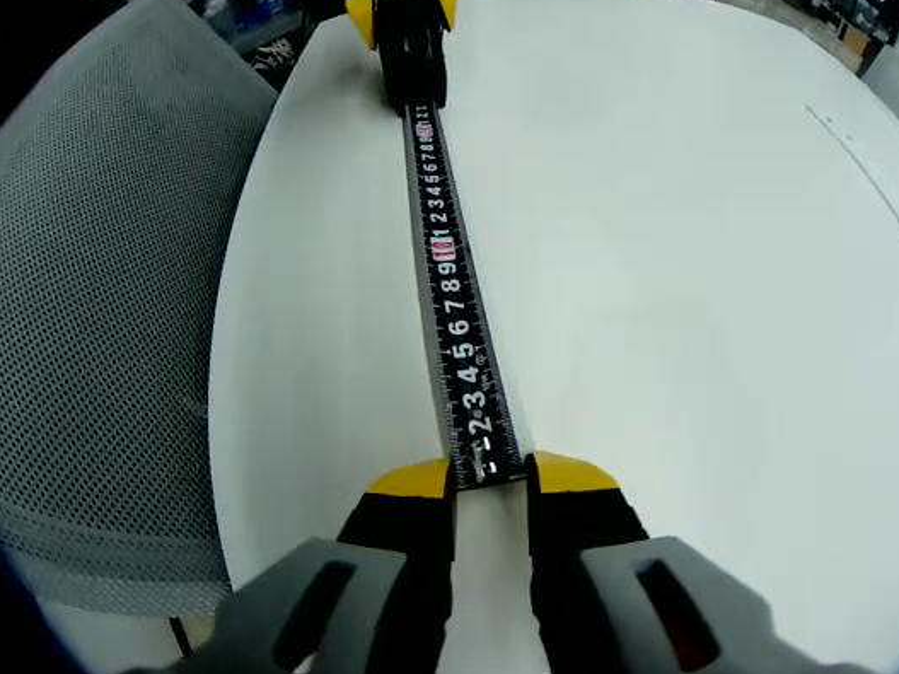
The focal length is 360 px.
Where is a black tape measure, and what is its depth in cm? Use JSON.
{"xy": [485, 454], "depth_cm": 11.8}
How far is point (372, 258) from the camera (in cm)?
17.6
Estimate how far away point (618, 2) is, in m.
0.400
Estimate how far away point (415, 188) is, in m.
0.191
